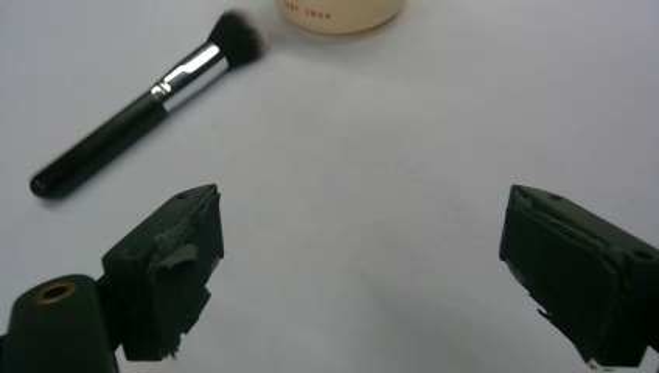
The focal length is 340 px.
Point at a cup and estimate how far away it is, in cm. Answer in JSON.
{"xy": [339, 16], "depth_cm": 22.0}
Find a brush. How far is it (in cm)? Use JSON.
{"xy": [143, 106], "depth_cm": 19.7}
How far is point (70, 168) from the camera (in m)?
0.181
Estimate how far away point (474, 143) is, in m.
0.185
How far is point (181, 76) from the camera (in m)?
0.208
